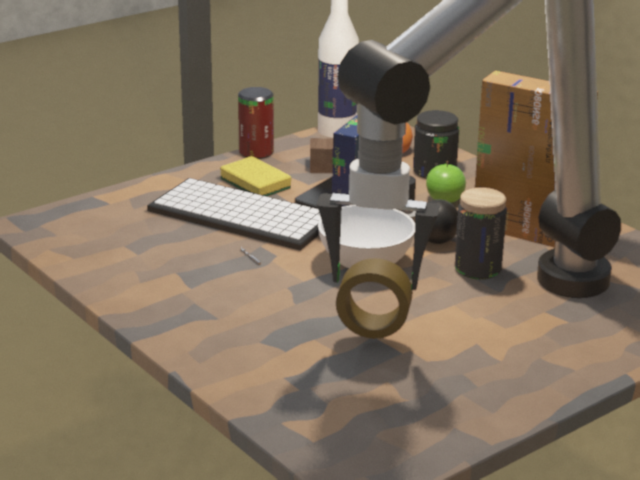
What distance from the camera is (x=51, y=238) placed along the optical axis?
2.215m

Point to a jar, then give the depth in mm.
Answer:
[435,141], 2400 mm

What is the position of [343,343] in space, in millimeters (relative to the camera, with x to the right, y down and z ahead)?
(34, 149, 1932)

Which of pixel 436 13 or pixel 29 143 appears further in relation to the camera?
pixel 29 143

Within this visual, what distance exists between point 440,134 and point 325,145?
0.697ft

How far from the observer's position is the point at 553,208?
6.722ft

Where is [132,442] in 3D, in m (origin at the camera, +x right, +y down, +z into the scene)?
(-0.421, 0.454, 3.019)

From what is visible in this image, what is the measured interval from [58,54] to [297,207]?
10.741ft

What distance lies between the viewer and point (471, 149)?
4.533 meters

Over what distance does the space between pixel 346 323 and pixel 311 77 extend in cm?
331.6

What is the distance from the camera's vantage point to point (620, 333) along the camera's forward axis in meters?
1.966

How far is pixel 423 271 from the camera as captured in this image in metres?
2.129

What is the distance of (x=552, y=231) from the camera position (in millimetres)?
2054

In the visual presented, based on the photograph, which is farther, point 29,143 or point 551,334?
point 29,143

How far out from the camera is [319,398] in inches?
71.06

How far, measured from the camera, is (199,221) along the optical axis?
226.1 cm

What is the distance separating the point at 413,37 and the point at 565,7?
23.7 centimetres

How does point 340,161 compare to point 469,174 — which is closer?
point 340,161

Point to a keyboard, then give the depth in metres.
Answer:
(240, 213), 2.274 metres
